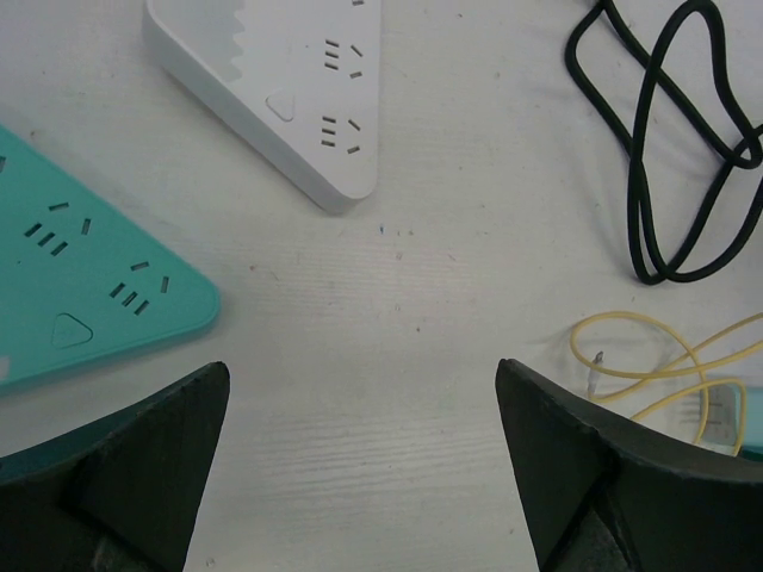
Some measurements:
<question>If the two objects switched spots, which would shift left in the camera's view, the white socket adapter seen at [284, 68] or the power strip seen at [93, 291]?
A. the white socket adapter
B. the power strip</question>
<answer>A</answer>
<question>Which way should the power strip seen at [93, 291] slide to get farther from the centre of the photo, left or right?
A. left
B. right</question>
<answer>A</answer>
